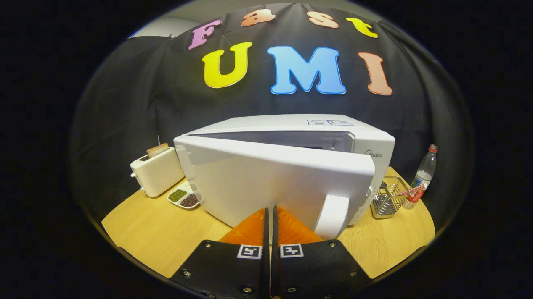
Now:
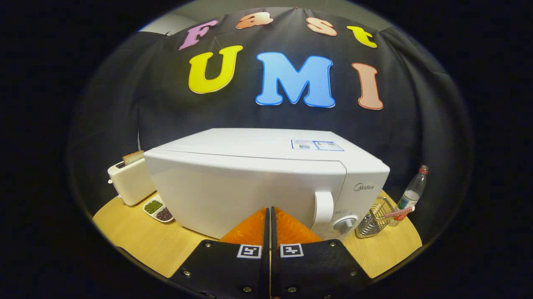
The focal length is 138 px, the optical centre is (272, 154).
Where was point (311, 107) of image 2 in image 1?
[324, 94]
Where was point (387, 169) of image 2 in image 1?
[393, 139]
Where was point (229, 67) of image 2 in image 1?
[242, 62]
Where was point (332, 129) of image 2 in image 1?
[345, 113]
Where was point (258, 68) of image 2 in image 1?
[270, 61]
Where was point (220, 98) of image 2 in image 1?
[236, 91]
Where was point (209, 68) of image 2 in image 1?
[222, 64]
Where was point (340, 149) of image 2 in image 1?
[350, 125]
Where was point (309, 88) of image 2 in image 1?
[320, 77]
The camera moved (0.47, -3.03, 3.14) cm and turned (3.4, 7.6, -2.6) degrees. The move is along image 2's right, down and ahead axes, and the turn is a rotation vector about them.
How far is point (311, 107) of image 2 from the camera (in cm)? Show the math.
Same point in image 1: (324, 94)
Lens distortion: too large to triangulate
Estimated depth ≈ 54.5 cm
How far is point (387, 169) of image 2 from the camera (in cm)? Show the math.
Same point in image 1: (393, 139)
Lens distortion: too large to triangulate
Estimated depth ≈ 12.3 cm
